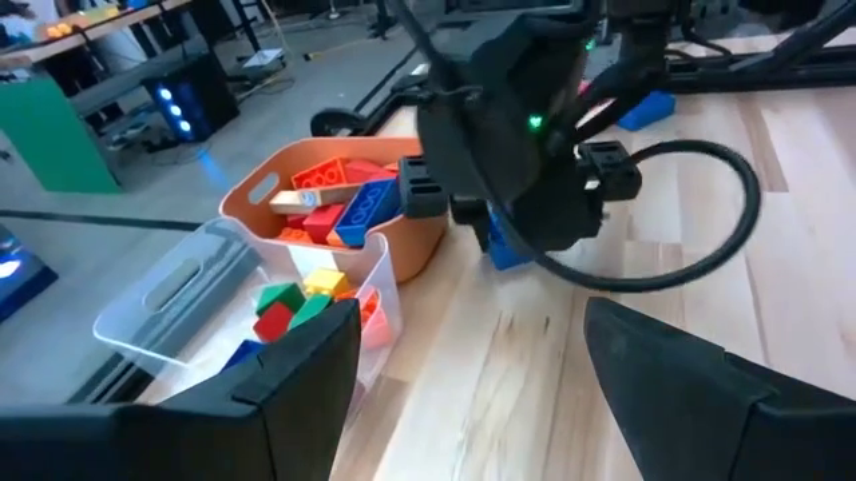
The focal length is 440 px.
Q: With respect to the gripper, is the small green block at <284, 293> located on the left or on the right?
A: left
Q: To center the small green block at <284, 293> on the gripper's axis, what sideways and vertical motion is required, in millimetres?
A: left: 136 millimetres, then down: 108 millimetres
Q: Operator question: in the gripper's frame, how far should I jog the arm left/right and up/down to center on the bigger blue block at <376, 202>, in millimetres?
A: left: 59 millimetres, then down: 38 millimetres
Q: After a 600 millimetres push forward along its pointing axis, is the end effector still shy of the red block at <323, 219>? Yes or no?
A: no
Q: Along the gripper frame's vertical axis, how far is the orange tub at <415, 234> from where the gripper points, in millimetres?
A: down: 65 millimetres
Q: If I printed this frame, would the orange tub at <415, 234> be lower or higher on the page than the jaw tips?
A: higher
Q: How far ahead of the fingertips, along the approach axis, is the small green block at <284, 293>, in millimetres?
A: roughly 232 millimetres
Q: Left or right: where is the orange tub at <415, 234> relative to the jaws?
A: left
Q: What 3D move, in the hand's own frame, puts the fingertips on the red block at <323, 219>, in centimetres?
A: left: 11.0 centimetres, then down: 5.8 centimetres, then forward: 28.1 centimetres
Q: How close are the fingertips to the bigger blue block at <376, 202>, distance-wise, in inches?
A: roughly 10.8 inches
